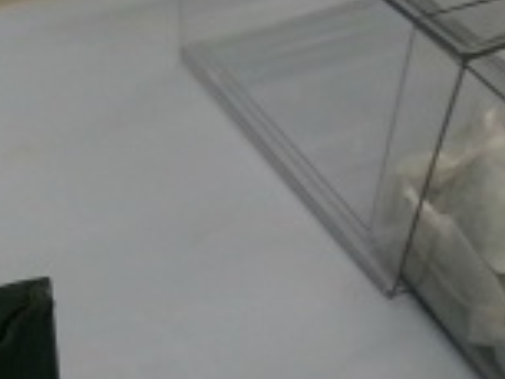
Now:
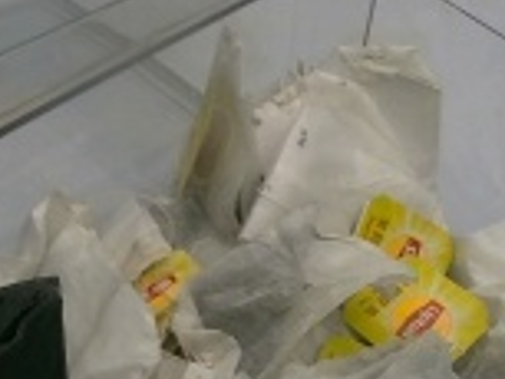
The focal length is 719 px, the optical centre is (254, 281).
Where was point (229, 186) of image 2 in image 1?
out of view
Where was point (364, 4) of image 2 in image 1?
out of view
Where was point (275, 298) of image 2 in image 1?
out of view
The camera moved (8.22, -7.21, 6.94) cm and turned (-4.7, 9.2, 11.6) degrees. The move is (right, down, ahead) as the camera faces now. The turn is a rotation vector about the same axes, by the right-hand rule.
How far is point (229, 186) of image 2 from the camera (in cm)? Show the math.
Same point in image 1: out of view, so can't triangulate
Depth by eye ≈ 19.9 cm
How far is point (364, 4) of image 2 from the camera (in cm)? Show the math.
Same point in image 1: out of view, so can't triangulate
Depth by eye ≈ 20.2 cm
